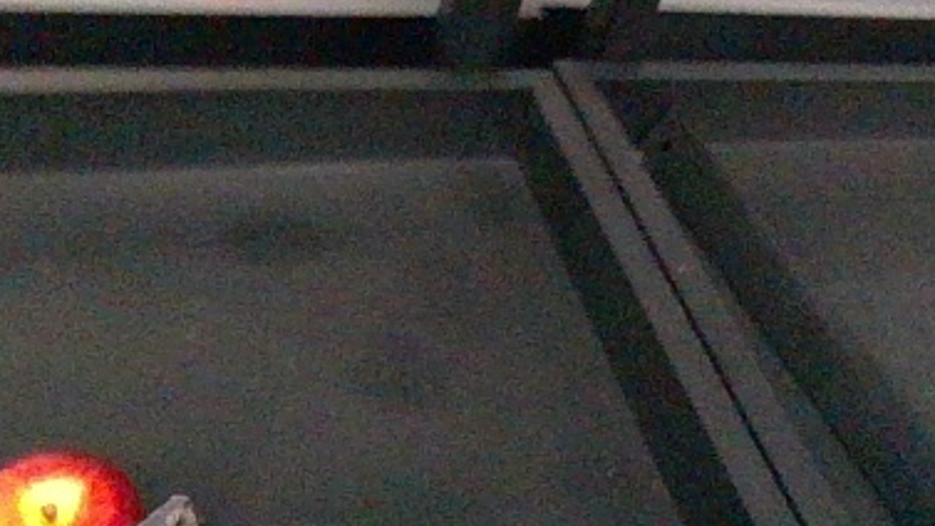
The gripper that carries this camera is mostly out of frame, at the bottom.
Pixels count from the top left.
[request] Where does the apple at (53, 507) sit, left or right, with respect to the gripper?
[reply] left
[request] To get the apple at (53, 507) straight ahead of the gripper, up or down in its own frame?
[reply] down
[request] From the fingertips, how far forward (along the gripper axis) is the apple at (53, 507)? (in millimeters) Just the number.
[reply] 261
